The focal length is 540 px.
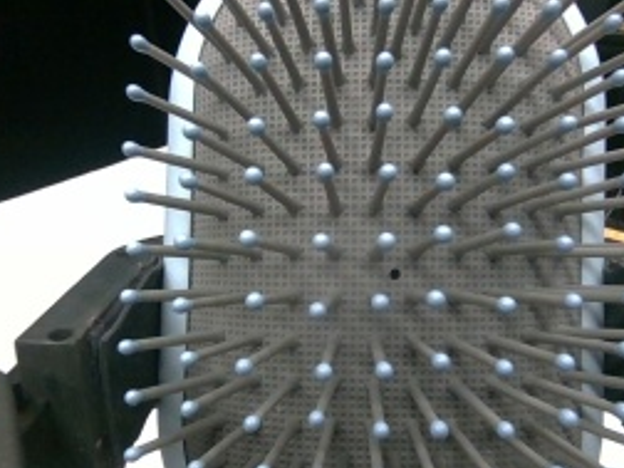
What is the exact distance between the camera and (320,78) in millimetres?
88

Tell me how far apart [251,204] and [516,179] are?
0.141 feet

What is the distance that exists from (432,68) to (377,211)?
2.5 centimetres

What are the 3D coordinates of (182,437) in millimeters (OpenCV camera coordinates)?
(-20, 31, 81)

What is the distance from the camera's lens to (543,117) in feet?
0.27

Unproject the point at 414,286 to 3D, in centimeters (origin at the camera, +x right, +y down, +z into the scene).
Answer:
(1.6, 0.8, 8.4)

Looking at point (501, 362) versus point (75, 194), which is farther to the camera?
point (75, 194)

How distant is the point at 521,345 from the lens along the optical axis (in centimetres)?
7.5

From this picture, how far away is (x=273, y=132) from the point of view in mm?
88

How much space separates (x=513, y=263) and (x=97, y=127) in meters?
1.10

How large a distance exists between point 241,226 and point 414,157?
3.0cm

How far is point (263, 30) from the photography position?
9.3 cm

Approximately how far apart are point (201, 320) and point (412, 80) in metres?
0.05

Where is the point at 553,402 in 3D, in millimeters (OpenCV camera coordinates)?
(38, 26, 81)

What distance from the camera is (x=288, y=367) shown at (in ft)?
0.28

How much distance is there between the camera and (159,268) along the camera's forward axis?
82 mm

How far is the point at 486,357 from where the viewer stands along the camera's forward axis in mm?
73

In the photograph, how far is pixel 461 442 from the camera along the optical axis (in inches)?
2.93

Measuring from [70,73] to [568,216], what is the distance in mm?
1081

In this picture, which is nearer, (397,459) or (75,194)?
(397,459)

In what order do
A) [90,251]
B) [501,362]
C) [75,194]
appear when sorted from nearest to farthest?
[501,362] → [90,251] → [75,194]

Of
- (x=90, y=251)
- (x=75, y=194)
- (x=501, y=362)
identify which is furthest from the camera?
(x=75, y=194)

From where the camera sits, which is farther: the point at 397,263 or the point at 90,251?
the point at 90,251
